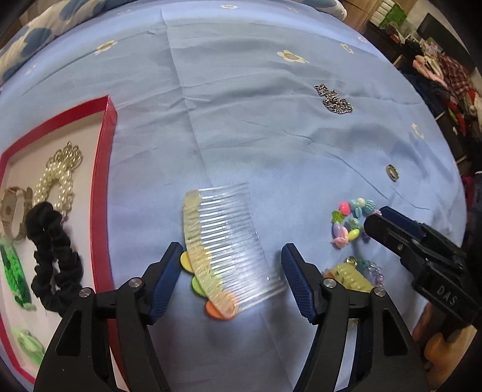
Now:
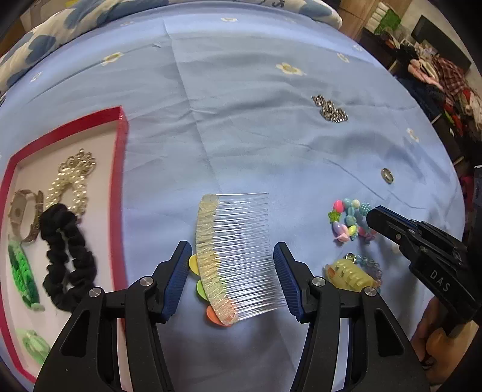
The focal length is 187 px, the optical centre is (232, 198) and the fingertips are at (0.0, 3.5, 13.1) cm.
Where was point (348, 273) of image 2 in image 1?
[349, 280]
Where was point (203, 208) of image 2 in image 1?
[188, 204]
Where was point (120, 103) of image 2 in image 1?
[109, 92]
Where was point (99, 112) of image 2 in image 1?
[87, 103]
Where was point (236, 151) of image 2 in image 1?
[231, 142]
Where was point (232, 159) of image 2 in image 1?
[226, 150]
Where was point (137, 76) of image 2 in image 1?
[129, 64]
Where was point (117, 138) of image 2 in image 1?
[102, 130]
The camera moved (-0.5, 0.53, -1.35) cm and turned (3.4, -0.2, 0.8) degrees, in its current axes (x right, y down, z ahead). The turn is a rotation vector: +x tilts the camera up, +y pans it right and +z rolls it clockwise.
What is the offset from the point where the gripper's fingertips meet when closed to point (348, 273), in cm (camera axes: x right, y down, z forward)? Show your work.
Match in image 1: (349, 280)
Lens distortion: too large to triangulate
Estimated depth ≈ 11.1 cm
Right of the camera ≈ 8.6 cm
Down from the camera ≈ 5.6 cm
Offset = (right, down, depth) - fingertips = (8.6, 5.6, 11.1) - (0.0, 3.5, 13.1) = (8.6, 2.1, -2.0) cm
Would closing now pinch that exact spot? no
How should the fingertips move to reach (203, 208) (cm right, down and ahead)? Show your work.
Match in image 1: (188, 204)
Lens distortion: too large to triangulate
Estimated depth ≈ 13.4 cm
Right of the camera = (x - centre x) · depth / focal length = (203 - 232) · 13.4 / 187 = -2.1 cm
Down from the camera = (y - centre y) · depth / focal length = (208 - 198) · 13.4 / 187 = 0.7 cm
Offset = (right, down, depth) - fingertips = (-2.1, 0.7, 13.4) - (0.0, 3.5, 13.1) = (-2.1, -2.8, 0.3) cm
Would closing now pinch that exact spot? no
